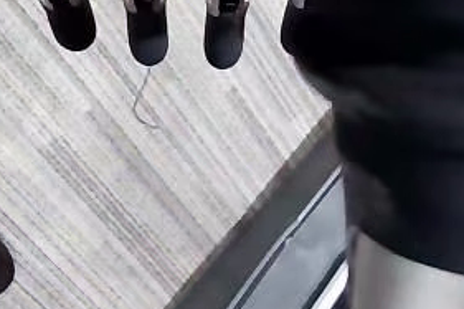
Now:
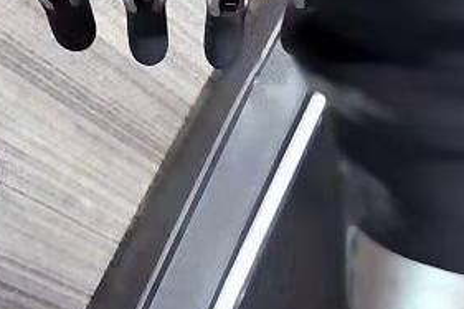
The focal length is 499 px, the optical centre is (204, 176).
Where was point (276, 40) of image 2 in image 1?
[314, 206]
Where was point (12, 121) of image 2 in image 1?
[46, 224]
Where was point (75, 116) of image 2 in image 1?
[105, 231]
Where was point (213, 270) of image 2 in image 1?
out of view
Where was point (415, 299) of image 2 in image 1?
on the gripper
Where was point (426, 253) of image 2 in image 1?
on the gripper
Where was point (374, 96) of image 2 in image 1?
on the gripper
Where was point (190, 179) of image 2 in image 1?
out of view
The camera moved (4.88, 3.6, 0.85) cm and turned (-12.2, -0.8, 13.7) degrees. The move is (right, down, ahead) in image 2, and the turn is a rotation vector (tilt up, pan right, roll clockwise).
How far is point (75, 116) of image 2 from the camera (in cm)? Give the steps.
Match in image 1: (105, 231)
Lens distortion: small
With the camera's turn undone = (105, 231) rotated by (12.2, 0.8, -13.7) degrees = (116, 146)
Shift in x = 116 − 75 = 41 px
Pixels from centre = 116 − 204 = -88 px
Depth = (focal length × move right − pixels from centre × move ahead) / shift = (499 × 4.88 − (-88) × 0.85) / 41 = (2435.12 − (-74.8)) / 41 = 2509.92 / 41 = 61.2 cm
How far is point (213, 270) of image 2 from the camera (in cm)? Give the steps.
Match in image 1: out of view, so can't triangulate
Estimated depth ≈ 55.1 cm
